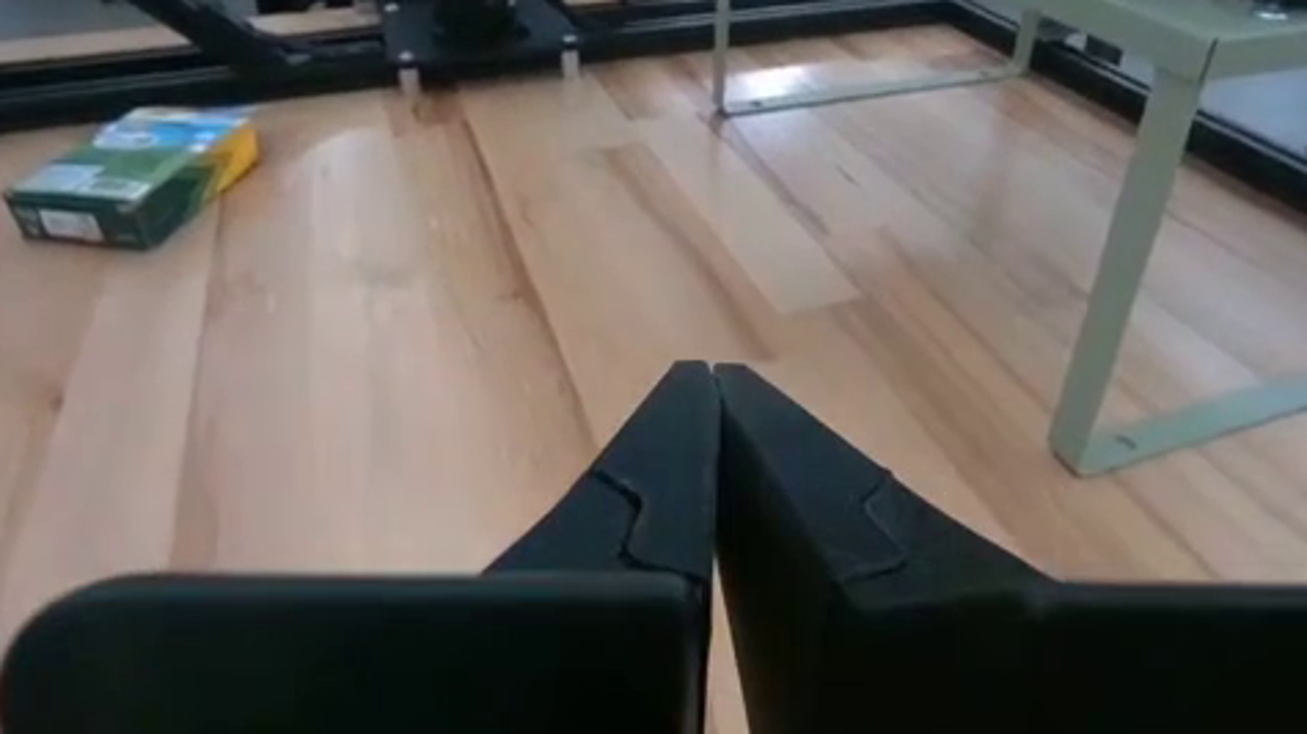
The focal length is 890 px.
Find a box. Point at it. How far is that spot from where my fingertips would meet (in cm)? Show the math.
Where the fingertips would meet: at (725, 398), depth ~ 10.9 cm
Box: at (130, 185), depth ~ 41.8 cm
Forward = object depth - fingertip depth = 41.8 - 10.9 = 30.9 cm
Right of the fingertips ~ -25.0 cm
Down from the fingertips ~ -4.7 cm
Distance = sqrt(forward**2 + right**2 + down**2) = sqrt(30.9**2 + (-25.0)**2 + (-4.7)**2) = 40.0 cm
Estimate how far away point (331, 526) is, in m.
0.282
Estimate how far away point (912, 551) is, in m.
0.061
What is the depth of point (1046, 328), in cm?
37.1
